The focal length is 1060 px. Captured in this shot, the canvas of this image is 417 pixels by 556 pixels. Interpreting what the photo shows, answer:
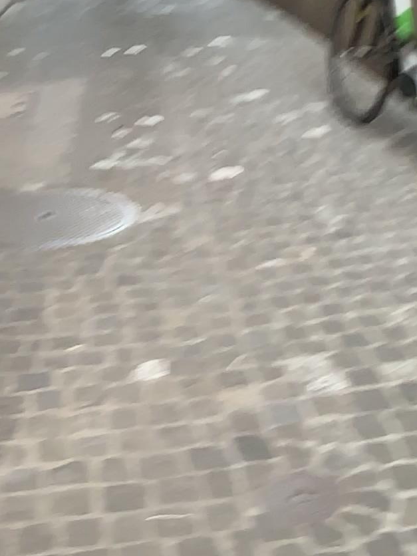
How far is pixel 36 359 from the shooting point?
312 cm

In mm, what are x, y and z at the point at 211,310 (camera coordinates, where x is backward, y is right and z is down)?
(-3349, 8, 97)

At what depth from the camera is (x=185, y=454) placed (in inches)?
104

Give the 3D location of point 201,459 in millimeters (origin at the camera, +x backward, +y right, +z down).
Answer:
(-2617, -18, 429)

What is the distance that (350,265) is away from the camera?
141 inches

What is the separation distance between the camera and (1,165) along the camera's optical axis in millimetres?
4785

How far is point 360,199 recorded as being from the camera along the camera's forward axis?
411 centimetres

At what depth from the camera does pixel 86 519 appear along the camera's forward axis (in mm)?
2434

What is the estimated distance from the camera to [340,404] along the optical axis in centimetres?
279

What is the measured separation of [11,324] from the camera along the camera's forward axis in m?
3.33

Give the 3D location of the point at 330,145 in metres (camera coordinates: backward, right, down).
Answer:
(-4.79, 0.56, -0.60)

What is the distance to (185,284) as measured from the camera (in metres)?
3.53
